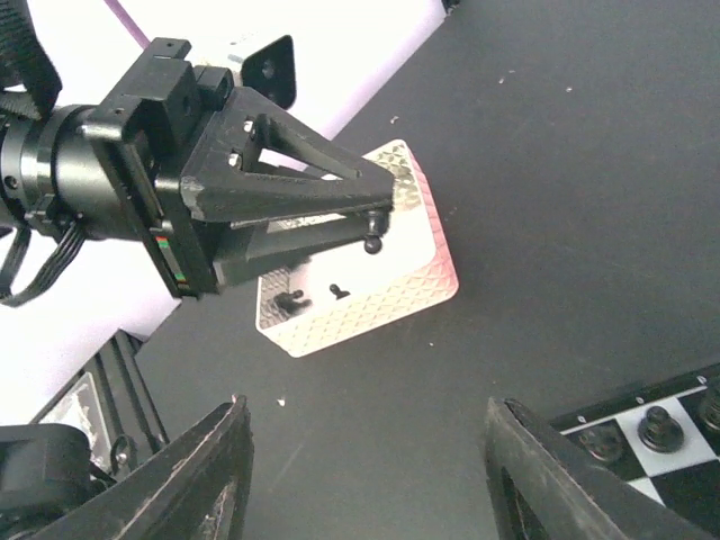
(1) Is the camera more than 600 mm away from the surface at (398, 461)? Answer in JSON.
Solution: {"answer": false}
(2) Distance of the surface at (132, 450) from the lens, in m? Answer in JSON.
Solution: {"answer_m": 0.438}
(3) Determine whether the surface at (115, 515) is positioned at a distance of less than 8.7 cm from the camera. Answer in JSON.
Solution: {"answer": true}
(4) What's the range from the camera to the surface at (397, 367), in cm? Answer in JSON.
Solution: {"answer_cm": 34.7}
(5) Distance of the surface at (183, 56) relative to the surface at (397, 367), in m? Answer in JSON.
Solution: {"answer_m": 0.258}
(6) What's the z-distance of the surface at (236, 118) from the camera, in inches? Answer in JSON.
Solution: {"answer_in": 6.9}
